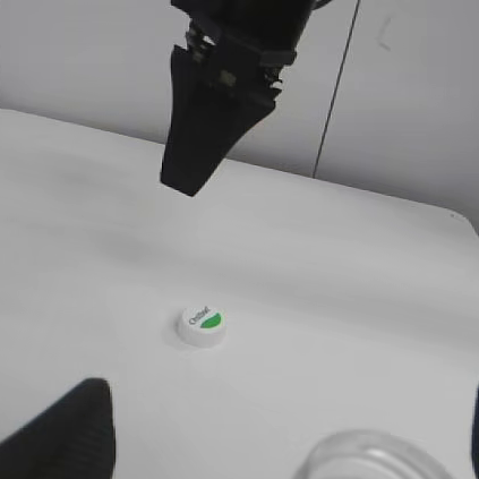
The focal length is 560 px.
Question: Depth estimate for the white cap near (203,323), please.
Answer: I'd say 37.8 cm.

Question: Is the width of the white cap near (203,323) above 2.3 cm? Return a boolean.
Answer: True

